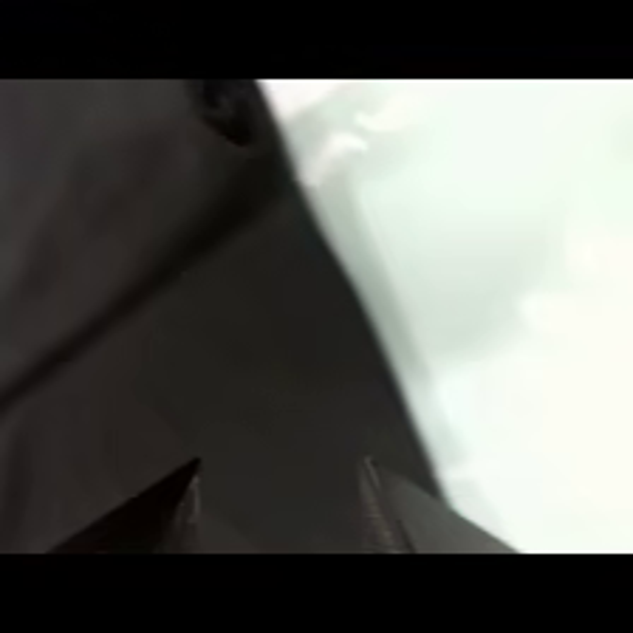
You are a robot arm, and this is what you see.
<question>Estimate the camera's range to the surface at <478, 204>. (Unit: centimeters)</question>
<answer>19.5</answer>
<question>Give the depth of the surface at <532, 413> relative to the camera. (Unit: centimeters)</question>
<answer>20.4</answer>
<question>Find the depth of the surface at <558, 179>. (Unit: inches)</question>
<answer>7.1</answer>
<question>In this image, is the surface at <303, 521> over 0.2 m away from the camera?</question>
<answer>Yep.</answer>
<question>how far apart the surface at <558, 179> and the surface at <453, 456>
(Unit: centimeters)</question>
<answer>9.7</answer>
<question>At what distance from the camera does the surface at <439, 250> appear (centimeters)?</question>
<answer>20.7</answer>
